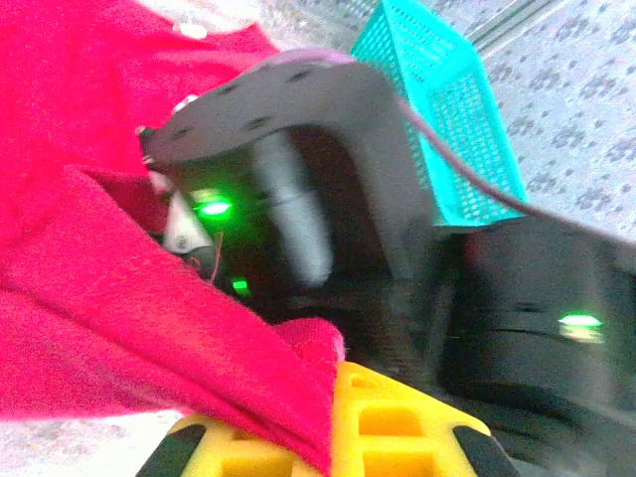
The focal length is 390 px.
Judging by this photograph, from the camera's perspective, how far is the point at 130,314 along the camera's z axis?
0.233 feet

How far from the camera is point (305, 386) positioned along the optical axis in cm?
6.9

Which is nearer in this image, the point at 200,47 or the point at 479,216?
the point at 200,47

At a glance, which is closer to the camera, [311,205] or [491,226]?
[311,205]

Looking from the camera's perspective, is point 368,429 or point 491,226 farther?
point 491,226

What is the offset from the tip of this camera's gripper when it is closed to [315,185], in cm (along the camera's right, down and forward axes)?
(-0.3, -4.9, 0.5)

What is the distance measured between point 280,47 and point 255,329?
0.50 meters

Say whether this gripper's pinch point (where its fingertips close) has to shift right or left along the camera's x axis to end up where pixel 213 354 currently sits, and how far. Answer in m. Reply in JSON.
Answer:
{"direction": "left", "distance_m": 0.020}

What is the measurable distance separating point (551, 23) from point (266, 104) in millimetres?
790

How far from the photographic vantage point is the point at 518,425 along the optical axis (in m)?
0.11

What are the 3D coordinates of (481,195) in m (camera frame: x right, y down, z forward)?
(0.256, -0.071, 0.626)

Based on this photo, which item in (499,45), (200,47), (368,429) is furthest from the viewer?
(499,45)

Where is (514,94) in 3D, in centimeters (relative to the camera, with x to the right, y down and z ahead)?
(36.1, -27.2, 73.0)

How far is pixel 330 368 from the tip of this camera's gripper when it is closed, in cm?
1.4

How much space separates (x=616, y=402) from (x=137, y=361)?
11.5cm

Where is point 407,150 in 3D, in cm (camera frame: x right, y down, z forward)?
(2.5, -2.6, 11.6)

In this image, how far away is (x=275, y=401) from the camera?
0.207ft

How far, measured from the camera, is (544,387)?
100mm

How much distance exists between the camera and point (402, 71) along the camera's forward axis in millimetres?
461

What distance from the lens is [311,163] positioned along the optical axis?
0.309ft

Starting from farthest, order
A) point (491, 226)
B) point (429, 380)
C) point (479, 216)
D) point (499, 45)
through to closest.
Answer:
point (499, 45)
point (479, 216)
point (491, 226)
point (429, 380)

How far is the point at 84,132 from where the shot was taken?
287mm

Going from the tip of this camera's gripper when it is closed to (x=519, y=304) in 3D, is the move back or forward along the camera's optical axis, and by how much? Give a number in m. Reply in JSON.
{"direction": "forward", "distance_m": 0.025}

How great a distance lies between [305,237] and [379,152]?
30mm

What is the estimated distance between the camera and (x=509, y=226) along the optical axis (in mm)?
141

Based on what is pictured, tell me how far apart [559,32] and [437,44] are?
23.6 centimetres

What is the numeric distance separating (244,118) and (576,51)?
766 millimetres
